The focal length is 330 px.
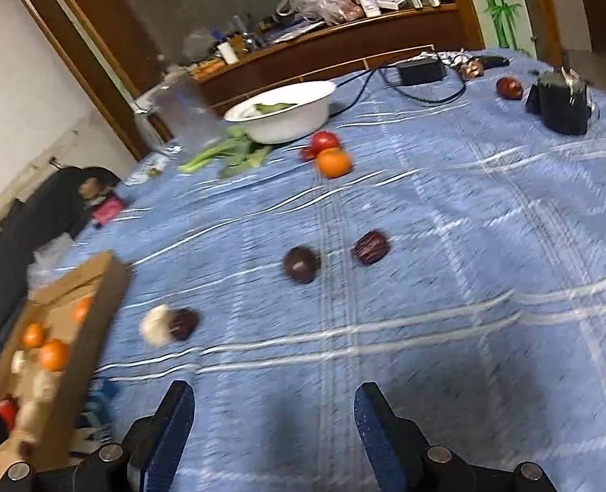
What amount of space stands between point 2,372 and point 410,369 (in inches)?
18.55

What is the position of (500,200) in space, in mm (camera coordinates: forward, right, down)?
(213, 144, -38)

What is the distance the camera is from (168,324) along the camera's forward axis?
23.3 cm

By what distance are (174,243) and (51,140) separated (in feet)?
4.887

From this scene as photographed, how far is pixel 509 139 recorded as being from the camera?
27.1 cm

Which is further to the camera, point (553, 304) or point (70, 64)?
point (70, 64)

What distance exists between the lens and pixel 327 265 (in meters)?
0.238

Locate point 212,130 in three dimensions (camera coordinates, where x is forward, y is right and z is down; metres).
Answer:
(0.498, -0.140, -0.189)

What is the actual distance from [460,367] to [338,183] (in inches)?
8.08

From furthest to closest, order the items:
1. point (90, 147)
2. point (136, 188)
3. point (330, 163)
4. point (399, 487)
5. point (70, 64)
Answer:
point (90, 147) → point (70, 64) → point (136, 188) → point (330, 163) → point (399, 487)

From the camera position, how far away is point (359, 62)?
2.759 feet

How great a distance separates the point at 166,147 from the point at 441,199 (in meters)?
0.639

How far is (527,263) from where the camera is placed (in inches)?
6.81

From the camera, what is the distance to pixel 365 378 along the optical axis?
16.3 centimetres

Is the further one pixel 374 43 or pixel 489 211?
pixel 374 43

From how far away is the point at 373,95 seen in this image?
46.1cm

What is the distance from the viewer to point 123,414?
19.9cm
